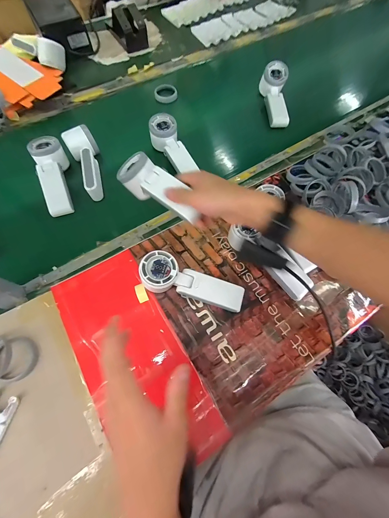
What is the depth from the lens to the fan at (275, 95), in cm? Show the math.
Edge pixels: (273, 60), (274, 128)
Physical size across the line of sight ≈ 17.2 cm
Size in pixels = √((274 − 273)² + (128 − 60)²) = 68 px
Focal length ≈ 220 px
Depth = focal length × physical size ÷ size in pixels = 220 × 17.2 ÷ 68 = 55.6 cm
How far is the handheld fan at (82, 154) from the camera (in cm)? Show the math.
Edge pixels: (71, 128), (103, 198)
Physical size across the line of sight ≈ 15.7 cm
Size in pixels = √((103 − 71)² + (198 − 128)²) = 77 px
Depth = focal length × physical size ÷ size in pixels = 220 × 15.7 ÷ 77 = 44.9 cm
